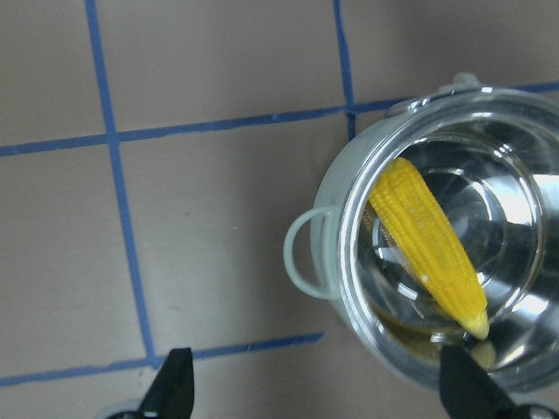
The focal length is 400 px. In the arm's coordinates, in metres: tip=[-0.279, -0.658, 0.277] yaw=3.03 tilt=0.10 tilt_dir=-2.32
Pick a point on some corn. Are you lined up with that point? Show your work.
Corn: at (404, 204)
Spot straight below the gripper: (280, 257)
Error right in the picture ≈ 0.097 m
Error up in the picture ≈ 0.055 m
Picture right, in the arm's axes = (cos(yaw), sin(yaw)) = (cos(3.03), sin(3.03)) = (-0.994, 0.111)
Picture up, in the arm's axes = (-sin(yaw), cos(yaw)) = (-0.111, -0.994)
Move = error right × picture right + error up × picture up = 0.097 × (-0.994, 0.111) + 0.055 × (-0.111, -0.994) = (-0.103, -0.044) m
New position = tip + move = (-0.279, -0.658) + (-0.103, -0.044) = (-0.382, -0.702) m
Length of the move = √((-0.103)² + (-0.044)²) = 0.112 m
Lined up (within 0.02 m)? 0.112 ≥ 0.02, so no
